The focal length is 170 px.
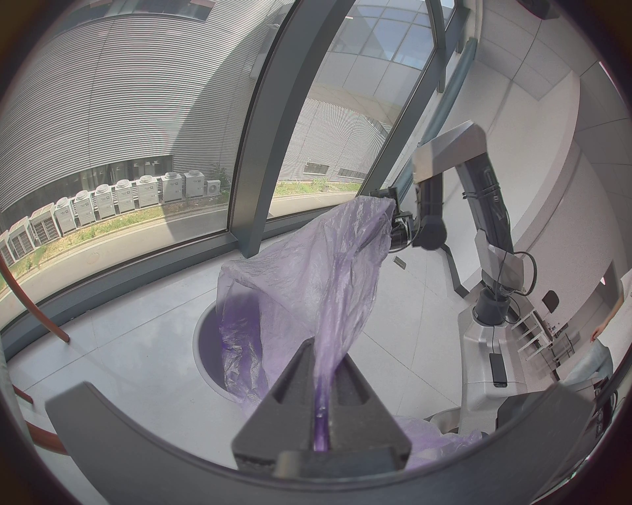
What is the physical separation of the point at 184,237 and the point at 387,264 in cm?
121.8

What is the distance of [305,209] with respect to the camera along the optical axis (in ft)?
3.90

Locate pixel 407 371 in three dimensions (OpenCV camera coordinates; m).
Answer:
(0.386, 0.506, 0.583)

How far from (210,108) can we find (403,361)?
115.8 centimetres

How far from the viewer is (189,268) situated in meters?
0.57

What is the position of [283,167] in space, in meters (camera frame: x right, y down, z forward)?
(-0.159, -0.415, 0.785)

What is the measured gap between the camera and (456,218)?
205.6 cm

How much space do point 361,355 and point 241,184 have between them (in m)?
0.78

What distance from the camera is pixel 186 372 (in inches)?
13.01

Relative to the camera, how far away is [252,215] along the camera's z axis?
0.59 meters

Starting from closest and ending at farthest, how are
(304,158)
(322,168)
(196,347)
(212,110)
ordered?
(196,347), (212,110), (304,158), (322,168)

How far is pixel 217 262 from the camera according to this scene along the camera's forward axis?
0.65m

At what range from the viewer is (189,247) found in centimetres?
57.8

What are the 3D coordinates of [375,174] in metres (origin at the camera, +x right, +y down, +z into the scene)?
(0.613, -0.807, 1.643)

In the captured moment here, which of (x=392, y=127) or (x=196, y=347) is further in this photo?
(x=392, y=127)

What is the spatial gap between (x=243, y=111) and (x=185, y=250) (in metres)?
0.54

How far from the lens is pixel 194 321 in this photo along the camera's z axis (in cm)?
44.7

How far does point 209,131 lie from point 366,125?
1088 millimetres

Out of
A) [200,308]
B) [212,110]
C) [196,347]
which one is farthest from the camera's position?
[200,308]

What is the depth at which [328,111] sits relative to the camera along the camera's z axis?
0.72 metres

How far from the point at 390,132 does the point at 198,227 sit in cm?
178.0

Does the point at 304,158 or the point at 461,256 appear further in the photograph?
the point at 461,256

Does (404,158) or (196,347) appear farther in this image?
(404,158)
